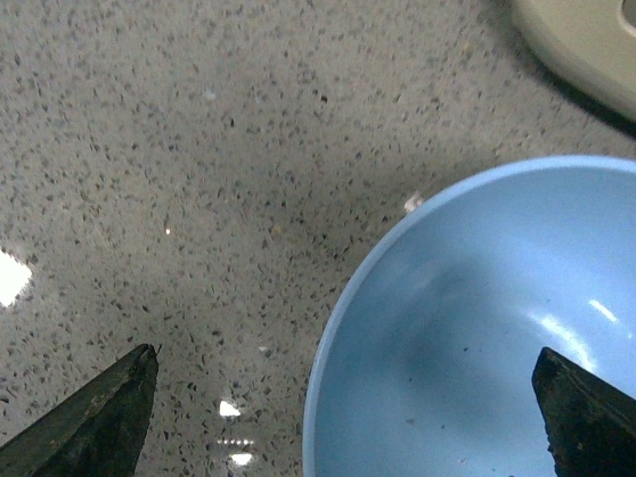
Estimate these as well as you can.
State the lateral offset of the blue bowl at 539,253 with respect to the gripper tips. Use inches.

2.5 inches to the right

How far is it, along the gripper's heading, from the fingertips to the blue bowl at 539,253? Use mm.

44 millimeters

